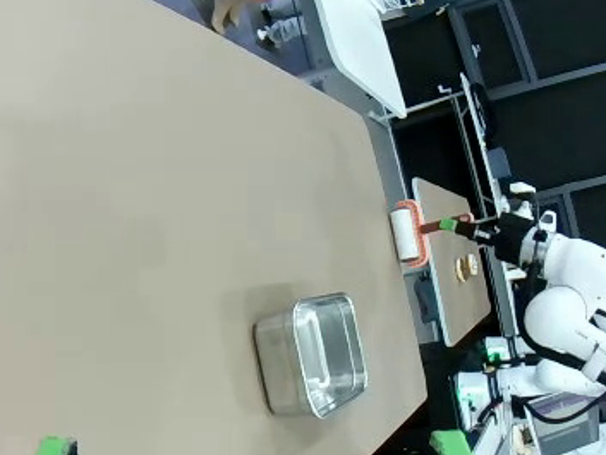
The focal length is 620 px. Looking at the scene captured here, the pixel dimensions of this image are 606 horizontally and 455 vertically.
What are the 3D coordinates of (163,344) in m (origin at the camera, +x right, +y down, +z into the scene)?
(-0.117, 0.098, 0.510)

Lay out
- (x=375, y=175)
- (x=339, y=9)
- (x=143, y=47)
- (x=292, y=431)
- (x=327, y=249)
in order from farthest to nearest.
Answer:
(x=339, y=9) > (x=375, y=175) > (x=327, y=249) > (x=292, y=431) > (x=143, y=47)

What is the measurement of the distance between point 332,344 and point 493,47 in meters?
4.161

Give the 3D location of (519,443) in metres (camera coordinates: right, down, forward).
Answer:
(1.069, 1.025, 2.785)

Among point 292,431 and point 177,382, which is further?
point 292,431

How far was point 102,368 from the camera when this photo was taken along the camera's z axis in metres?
0.437

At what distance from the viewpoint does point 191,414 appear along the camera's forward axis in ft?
1.697

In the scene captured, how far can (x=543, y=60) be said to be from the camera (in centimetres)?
421.3

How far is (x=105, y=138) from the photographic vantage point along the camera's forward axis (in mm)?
509

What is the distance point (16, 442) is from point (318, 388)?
0.419 metres

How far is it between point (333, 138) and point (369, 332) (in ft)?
1.077

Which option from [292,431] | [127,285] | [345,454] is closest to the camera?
[127,285]

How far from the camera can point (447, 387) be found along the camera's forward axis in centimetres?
208.4

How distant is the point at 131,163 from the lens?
53.2cm

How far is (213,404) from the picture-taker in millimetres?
552

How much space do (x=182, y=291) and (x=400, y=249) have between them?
748mm

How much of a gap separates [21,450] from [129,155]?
0.277m

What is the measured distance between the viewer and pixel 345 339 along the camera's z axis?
0.774m

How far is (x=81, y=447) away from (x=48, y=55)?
1.008 feet

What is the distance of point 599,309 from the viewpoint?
1.049m

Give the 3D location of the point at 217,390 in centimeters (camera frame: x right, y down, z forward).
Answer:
(-7.9, 15.1, 56.2)

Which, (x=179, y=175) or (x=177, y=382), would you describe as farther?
(x=179, y=175)
